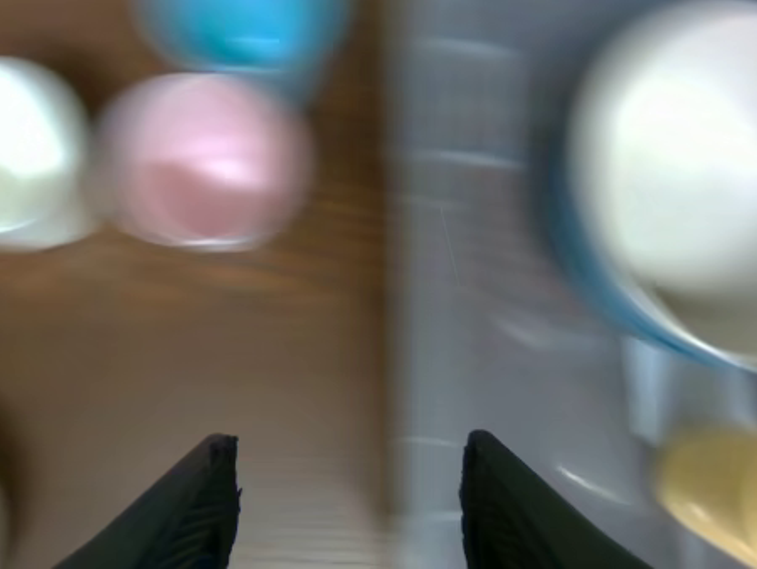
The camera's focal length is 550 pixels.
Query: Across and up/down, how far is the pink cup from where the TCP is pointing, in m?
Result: left by 0.057 m, up by 0.015 m
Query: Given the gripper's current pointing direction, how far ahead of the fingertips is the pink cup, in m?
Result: 0.168 m
